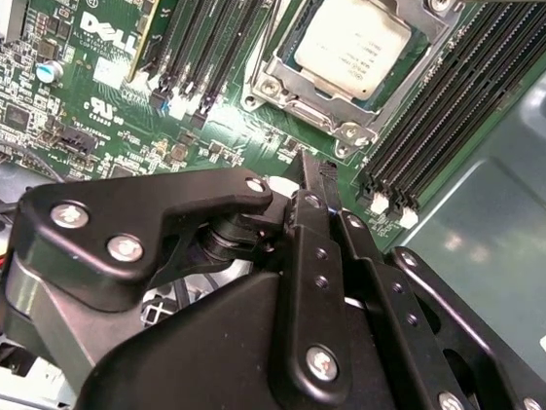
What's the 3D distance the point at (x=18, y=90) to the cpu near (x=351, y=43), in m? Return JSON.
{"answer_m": 0.16}
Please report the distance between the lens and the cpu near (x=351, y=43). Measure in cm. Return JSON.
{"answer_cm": 17}
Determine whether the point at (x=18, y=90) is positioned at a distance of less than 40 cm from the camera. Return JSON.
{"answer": true}
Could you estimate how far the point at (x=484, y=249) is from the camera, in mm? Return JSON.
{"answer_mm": 177}
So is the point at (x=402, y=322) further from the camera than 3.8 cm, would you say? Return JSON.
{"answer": true}
